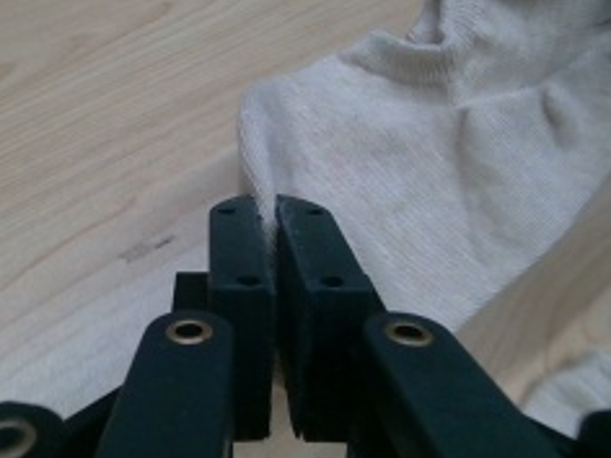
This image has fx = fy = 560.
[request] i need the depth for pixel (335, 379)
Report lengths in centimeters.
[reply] Roughly 8.3 centimeters.
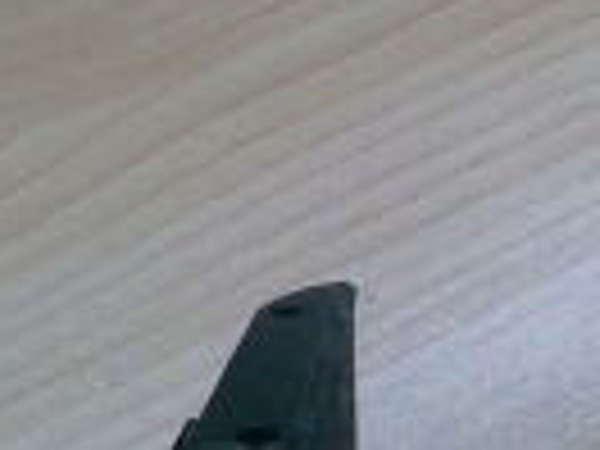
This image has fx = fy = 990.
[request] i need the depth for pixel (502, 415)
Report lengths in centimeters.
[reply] Roughly 14.7 centimeters.
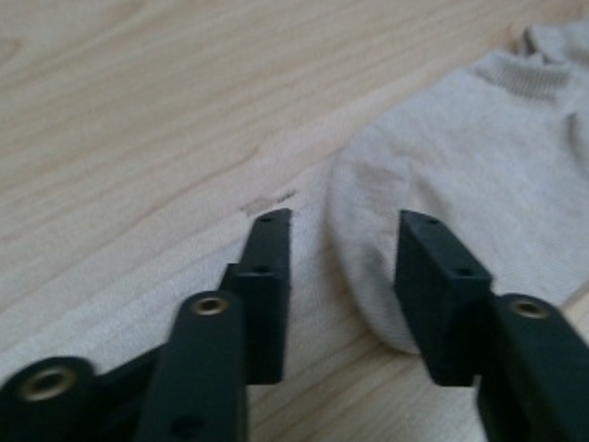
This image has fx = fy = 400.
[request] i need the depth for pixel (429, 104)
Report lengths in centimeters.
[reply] Roughly 14.3 centimeters.
